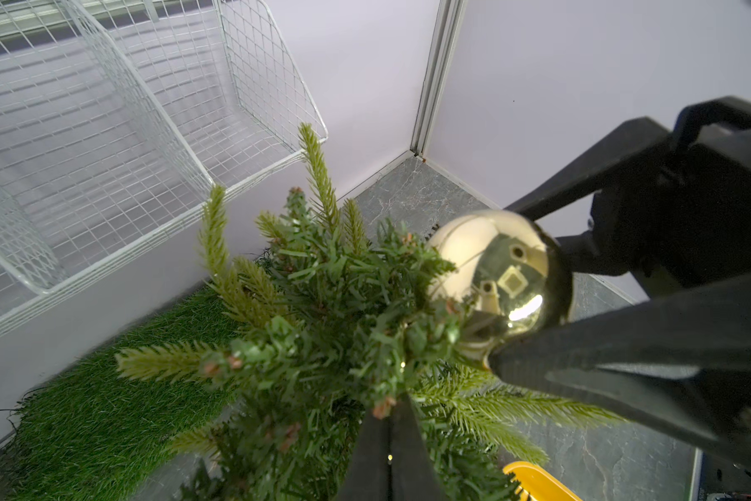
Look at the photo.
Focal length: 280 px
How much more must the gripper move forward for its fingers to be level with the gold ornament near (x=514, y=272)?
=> About 10 millimeters.
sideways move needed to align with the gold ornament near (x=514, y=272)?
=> Right 40 millimeters.
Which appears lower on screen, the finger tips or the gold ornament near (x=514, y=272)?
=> The finger tips.
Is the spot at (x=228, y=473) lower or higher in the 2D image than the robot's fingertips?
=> Lower.
